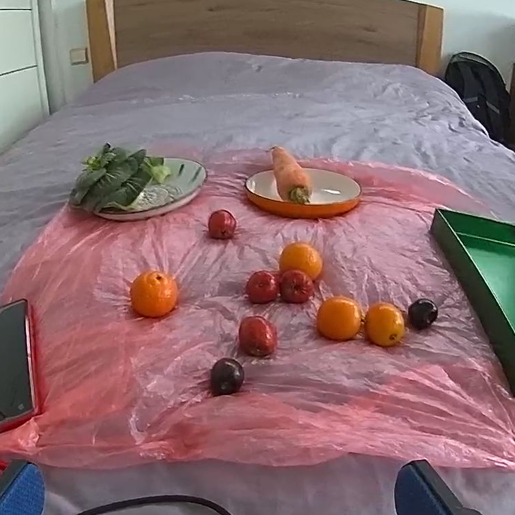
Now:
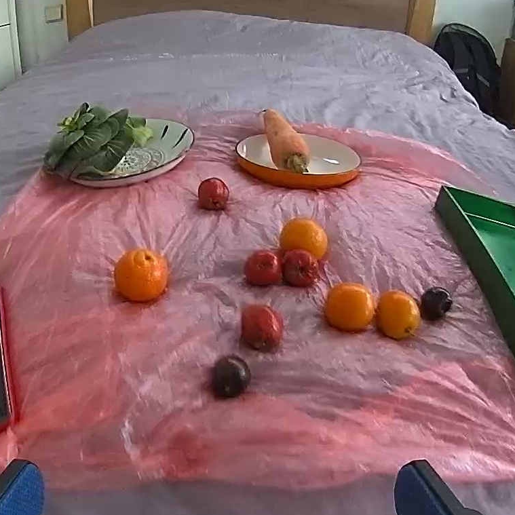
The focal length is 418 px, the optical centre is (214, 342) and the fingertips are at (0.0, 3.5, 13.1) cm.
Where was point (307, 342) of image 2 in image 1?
[298, 349]
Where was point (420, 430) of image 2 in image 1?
[398, 422]
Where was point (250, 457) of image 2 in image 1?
[238, 440]
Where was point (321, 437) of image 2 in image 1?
[301, 422]
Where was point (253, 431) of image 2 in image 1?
[243, 419]
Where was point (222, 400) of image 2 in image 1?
[219, 396]
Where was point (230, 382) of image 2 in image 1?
[226, 381]
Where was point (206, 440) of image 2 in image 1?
[202, 427]
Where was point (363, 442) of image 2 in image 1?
[341, 428]
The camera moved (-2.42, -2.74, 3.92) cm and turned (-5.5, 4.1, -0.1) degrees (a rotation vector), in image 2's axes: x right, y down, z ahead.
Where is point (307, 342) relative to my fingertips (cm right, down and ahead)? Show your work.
In image 1: (298, 349)
Lens distortion: small
Without the rotation = (298, 349) rotated by (5.5, -4.1, 0.1) degrees = (267, 309)
Disparity in x = 267 − 307 = -40 px
Pixels from centre = 267 − 214 = 53 px
Depth = (focal length × move right − pixels from centre × move ahead) / disparity = (418 × (-2.42) − 53 × 3.92) / (-40) = (-1011.56 − 207.76) / (-40) = -1219.32 / (-40) = 30.5 cm
Right of the camera = (x − centre x) × depth / focal length = (307 − 214) × 30.5 / 418 = 6.8 cm
Down from the camera = (y − centre y) × depth / focal length = (342 − 342) × 30.5 / 418 = 0.0 cm
Offset = (right, down, depth) − fingertips = (6.8, 0.0, 30.5) − (0.0, 3.5, 13.1) = (6.8, -3.5, 17.4) cm
If I closed now, would that point be between the fingertips? no
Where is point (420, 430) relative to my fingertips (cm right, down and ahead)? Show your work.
In image 1: (398, 422)
Lens distortion: too large to triangulate
Estimated depth ≈ 24.7 cm
Right of the camera ≈ 13.5 cm
Down from the camera ≈ 5.8 cm
Offset = (right, down, depth) − fingertips = (13.5, 5.8, 24.7) − (0.0, 3.5, 13.1) = (13.5, 2.3, 11.6) cm
If I closed now, would that point be between the fingertips? no
